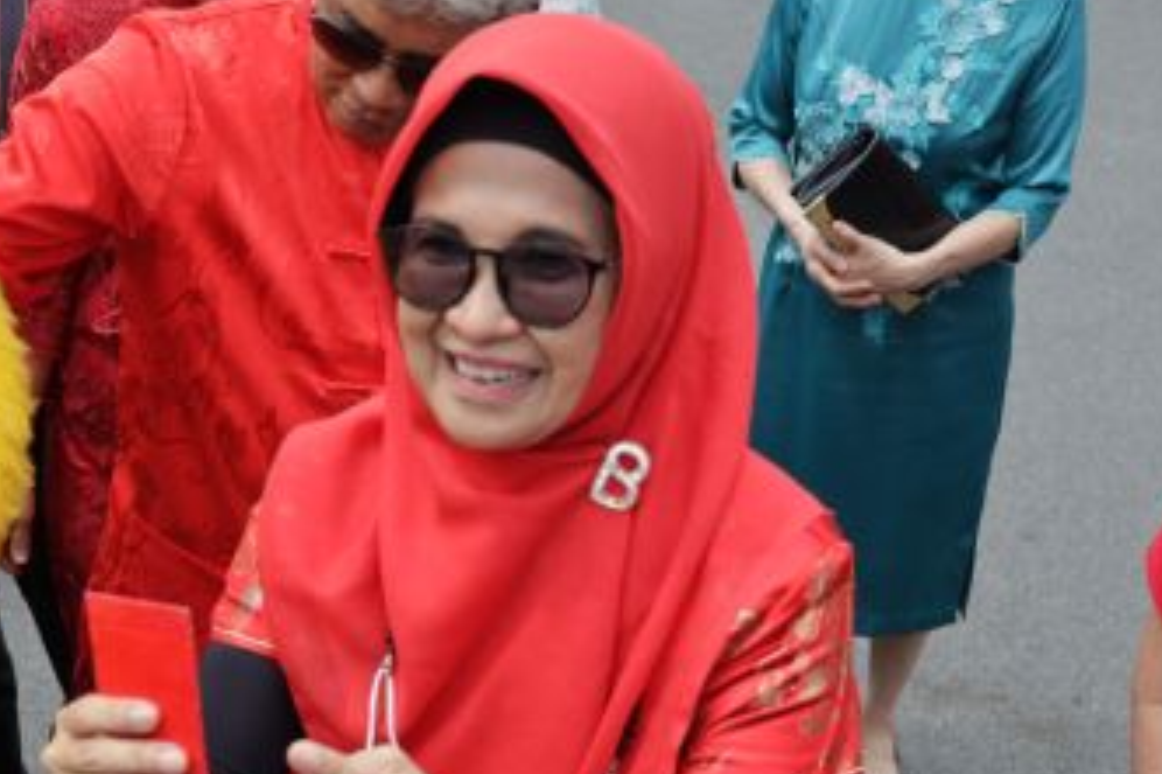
1. What's the overall length of the eyeglasses at pixel <516, 274> in metres? Just the number.
0.14
2. Along the viewing direction, how far away is the elderly woman with white hair at pixel <257, 320> in metres? Just the number.
2.33
3. depth of the eyeglasses at pixel <516, 274>
Give it in metres. Just the number.
1.69
4. For this image, determine the depth of the red envelope. Give it in metres. Just the number.
1.62
